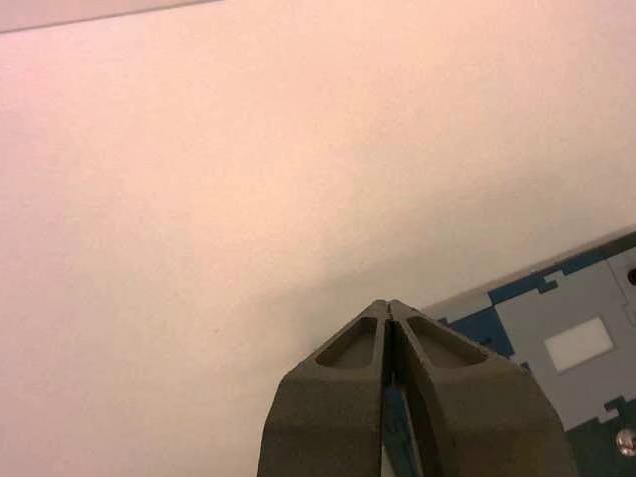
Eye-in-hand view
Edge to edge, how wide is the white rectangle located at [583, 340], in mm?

25 mm

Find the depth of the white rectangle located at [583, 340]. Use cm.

32.3 cm

